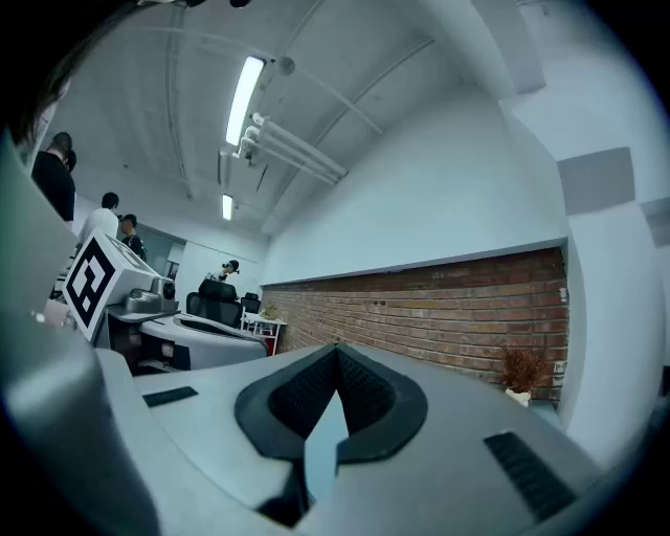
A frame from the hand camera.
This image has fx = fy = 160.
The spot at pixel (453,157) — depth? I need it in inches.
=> Roughly 30.3 in.
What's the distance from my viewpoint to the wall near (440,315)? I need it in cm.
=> Roughly 77.8 cm.
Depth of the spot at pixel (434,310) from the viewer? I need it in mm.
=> Roughly 811 mm.
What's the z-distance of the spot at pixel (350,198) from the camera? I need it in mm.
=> Roughly 1664 mm.
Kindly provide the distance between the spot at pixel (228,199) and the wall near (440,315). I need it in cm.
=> Roughly 406.5 cm.
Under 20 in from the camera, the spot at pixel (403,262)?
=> Nope.
